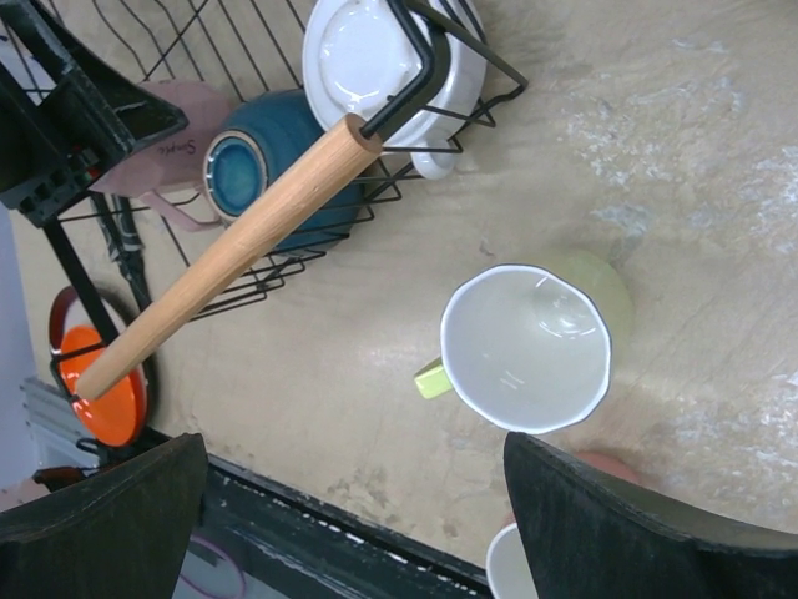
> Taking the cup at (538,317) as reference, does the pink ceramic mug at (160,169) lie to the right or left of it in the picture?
Left.
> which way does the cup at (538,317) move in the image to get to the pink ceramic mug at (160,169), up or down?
Up.
